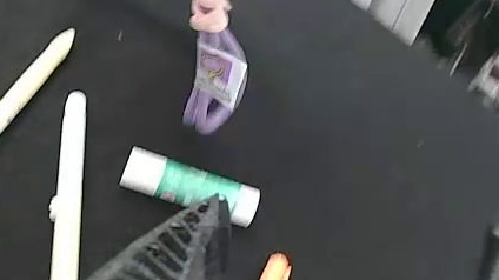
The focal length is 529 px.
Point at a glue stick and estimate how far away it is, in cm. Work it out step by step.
Pixel: (191, 185)
Endpoints: (126, 165), (255, 209)
Size in pixels = √((255 − 126)² + (209 − 165)²) = 136 px
Real size ≈ 7.9 cm
Distance from the camera = focal length × real size / size in pixels = 529 × 7.9 / 136 = 30.7 cm
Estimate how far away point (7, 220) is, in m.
0.275
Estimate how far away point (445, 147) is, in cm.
42.9
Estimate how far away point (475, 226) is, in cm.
39.4
